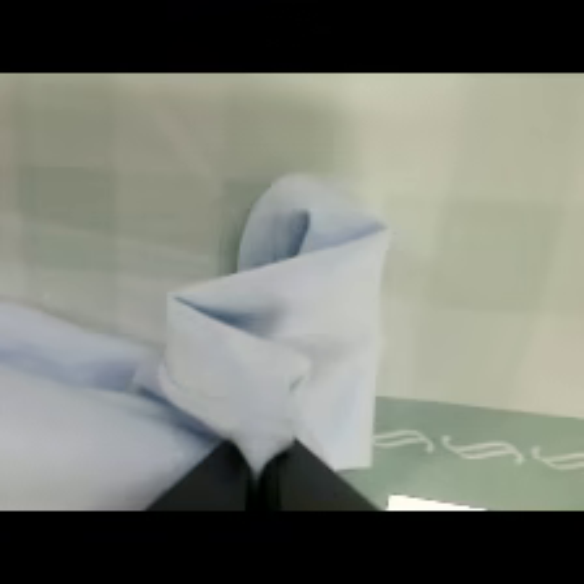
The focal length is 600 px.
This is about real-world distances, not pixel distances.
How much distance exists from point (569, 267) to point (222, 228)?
0.405 ft

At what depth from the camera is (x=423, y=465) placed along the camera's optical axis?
0.813 ft

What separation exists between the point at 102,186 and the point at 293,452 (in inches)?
4.82

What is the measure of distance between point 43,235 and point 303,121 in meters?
0.109

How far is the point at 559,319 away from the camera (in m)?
0.217

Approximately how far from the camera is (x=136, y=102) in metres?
0.209

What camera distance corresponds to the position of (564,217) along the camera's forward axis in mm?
203

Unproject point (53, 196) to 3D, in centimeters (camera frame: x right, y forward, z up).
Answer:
(-7.6, 22.7, 4.9)

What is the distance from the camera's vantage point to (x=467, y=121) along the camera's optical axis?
0.642 feet

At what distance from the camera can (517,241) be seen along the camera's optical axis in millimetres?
209

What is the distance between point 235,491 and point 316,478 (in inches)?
0.83

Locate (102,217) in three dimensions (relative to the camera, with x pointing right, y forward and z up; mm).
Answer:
(-57, 228, 41)

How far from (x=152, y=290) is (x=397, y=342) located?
0.098 m

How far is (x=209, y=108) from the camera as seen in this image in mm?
207

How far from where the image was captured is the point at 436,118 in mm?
197

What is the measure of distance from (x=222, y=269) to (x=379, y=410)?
0.085 metres

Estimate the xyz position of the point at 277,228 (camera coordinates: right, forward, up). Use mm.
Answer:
(9, 216, 35)

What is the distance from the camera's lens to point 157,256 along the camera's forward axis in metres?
0.230
